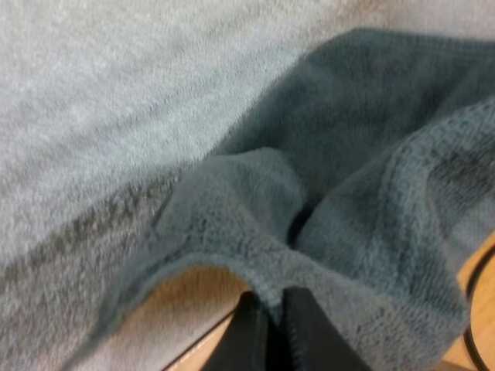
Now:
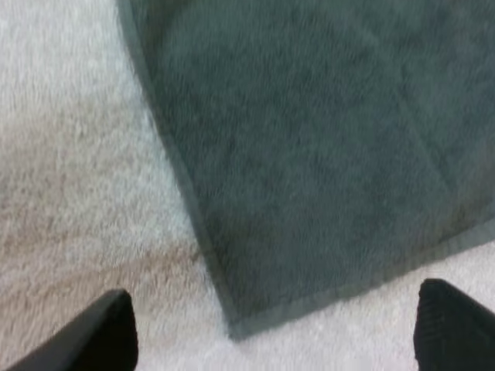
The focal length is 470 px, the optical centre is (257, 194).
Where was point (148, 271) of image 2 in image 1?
out of view
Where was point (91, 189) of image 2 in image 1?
out of view
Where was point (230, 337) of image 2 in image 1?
out of view
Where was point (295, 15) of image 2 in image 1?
out of view
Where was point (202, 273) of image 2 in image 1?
out of view
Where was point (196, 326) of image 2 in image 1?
out of view
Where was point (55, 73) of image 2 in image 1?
out of view
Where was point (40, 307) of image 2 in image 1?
out of view
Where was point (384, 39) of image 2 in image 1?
out of view
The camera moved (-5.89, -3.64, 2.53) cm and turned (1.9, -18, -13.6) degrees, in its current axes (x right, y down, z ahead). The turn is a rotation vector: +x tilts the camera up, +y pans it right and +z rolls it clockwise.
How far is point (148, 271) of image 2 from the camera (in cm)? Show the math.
Same point in image 1: out of view, so can't triangulate
Depth by eye ~ 27.1 cm
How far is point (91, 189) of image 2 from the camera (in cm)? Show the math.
Same point in image 1: out of view, so can't triangulate
Depth by eye ~ 26.8 cm
